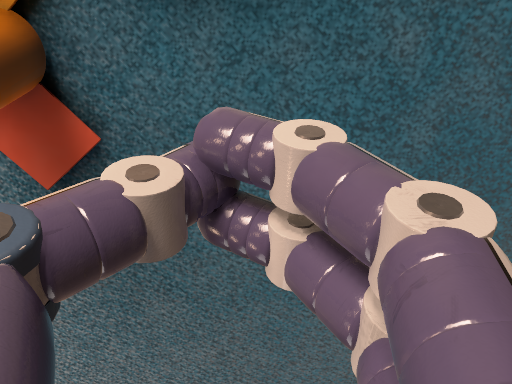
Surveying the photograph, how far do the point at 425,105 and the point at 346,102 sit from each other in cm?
7.2

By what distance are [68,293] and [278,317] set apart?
1.640 ft

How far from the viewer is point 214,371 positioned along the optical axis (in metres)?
0.623

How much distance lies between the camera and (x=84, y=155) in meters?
0.466

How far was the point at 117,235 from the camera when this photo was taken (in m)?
0.093

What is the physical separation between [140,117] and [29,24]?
123mm

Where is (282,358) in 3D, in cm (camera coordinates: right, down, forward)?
(3.4, 21.6, 60.2)

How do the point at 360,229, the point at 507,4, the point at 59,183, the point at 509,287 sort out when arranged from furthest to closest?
the point at 59,183
the point at 507,4
the point at 360,229
the point at 509,287

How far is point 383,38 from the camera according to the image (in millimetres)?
401

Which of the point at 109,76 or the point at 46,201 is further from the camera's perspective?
the point at 109,76

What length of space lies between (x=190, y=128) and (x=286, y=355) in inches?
12.84

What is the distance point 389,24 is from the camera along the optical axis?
0.395 m

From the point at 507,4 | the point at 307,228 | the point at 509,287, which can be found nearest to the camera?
the point at 509,287

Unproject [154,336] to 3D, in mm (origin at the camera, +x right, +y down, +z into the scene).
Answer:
(-131, 186, 598)

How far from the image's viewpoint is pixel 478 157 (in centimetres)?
44.9

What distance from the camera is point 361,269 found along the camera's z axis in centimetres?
9.7

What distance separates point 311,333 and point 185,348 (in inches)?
6.53

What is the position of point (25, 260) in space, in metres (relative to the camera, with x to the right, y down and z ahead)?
(-0.040, 0.012, 0.080)

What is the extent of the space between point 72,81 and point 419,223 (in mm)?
431

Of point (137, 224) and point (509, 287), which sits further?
point (137, 224)

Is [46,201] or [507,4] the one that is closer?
[46,201]

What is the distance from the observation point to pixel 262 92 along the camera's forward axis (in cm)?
43.1

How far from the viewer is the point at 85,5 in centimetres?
40.4
